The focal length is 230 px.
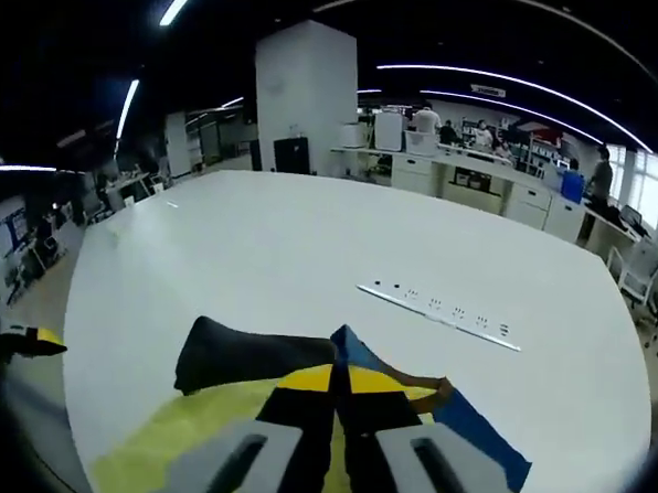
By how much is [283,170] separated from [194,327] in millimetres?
2562

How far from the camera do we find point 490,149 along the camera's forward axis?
417.3cm

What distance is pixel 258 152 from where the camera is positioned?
3.16 metres

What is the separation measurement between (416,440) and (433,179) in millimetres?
2319

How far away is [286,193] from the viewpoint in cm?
90.2

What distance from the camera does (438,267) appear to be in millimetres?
429

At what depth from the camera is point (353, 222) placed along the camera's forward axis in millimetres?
628

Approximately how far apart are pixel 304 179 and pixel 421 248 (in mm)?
784

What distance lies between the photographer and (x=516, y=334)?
25.7 centimetres

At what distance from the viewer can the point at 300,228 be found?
0.60 m

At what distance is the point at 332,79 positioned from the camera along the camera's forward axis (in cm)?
242.4

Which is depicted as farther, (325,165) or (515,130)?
(515,130)

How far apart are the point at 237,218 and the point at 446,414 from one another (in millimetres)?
714

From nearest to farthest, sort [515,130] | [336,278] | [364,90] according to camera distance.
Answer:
1. [336,278]
2. [515,130]
3. [364,90]

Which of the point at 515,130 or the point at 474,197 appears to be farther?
the point at 515,130

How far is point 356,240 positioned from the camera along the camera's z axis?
532mm

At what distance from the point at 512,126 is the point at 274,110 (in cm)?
537.3

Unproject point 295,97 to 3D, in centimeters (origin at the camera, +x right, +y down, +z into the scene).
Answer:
(-40.6, -178.1, 234.4)

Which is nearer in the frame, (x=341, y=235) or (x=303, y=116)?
(x=341, y=235)

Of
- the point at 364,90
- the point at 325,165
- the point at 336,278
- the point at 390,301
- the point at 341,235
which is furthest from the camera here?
the point at 364,90

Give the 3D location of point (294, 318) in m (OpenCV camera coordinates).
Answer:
(-0.052, 0.106, 0.331)

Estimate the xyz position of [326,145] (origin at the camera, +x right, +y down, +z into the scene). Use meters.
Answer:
(-0.037, -1.239, 2.647)

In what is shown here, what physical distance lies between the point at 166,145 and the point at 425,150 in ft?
19.48
